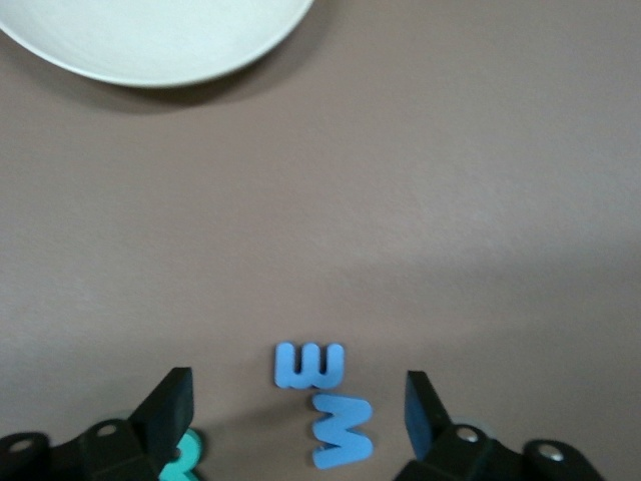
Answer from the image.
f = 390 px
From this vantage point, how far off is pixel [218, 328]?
About 215 mm.

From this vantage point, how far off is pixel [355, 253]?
About 229 mm.

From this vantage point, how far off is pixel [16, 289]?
About 204 mm.

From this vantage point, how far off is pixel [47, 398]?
About 199 mm.

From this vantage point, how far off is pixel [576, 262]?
About 247 mm.

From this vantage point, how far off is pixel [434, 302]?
About 232 mm.

